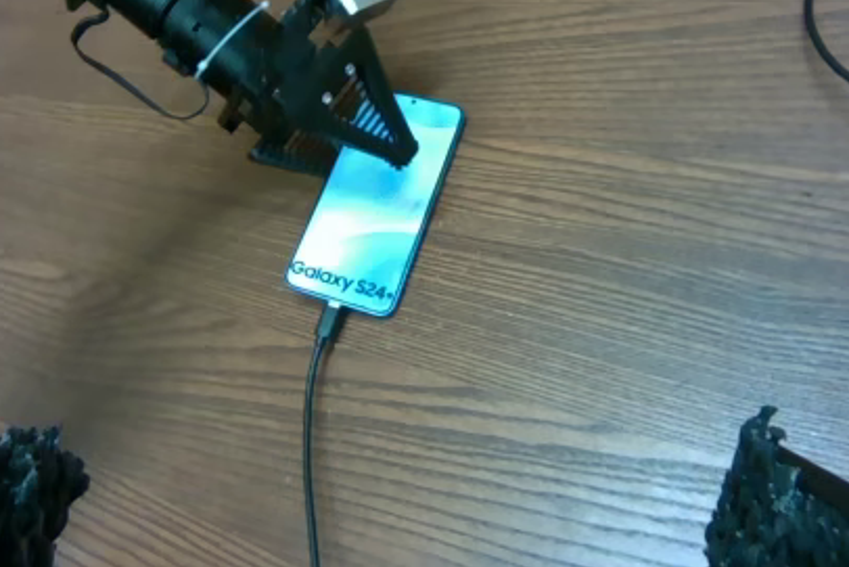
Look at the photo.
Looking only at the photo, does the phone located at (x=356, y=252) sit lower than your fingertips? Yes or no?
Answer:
no
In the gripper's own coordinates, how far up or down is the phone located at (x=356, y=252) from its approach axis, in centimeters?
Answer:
down: 13.2cm
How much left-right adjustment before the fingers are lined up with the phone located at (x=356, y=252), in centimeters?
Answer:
left: 3.0cm
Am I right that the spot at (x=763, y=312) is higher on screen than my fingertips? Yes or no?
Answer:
yes
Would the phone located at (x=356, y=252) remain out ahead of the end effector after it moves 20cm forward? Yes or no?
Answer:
yes
